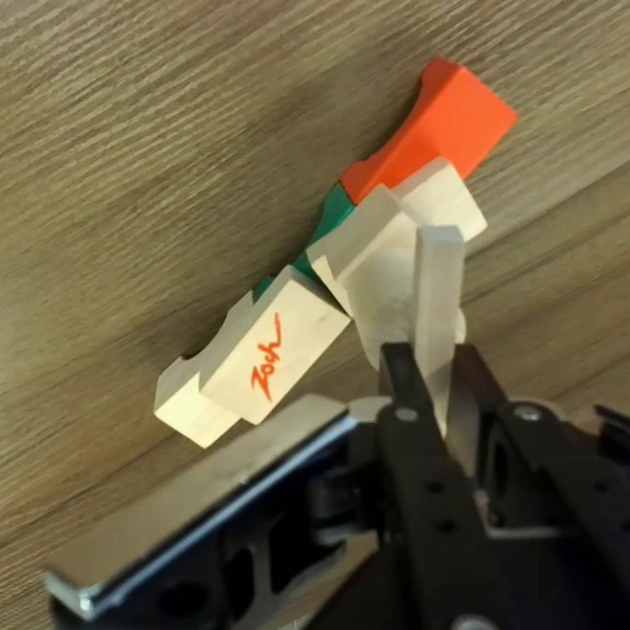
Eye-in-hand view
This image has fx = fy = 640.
From this photo, how wide is the wooden stick block located at (295,322)? I need it in centimeters.
3.2 centimetres

Give me the range from the camera to the wooden stick block located at (295,322). I need it in centimeters.
23.7 centimetres

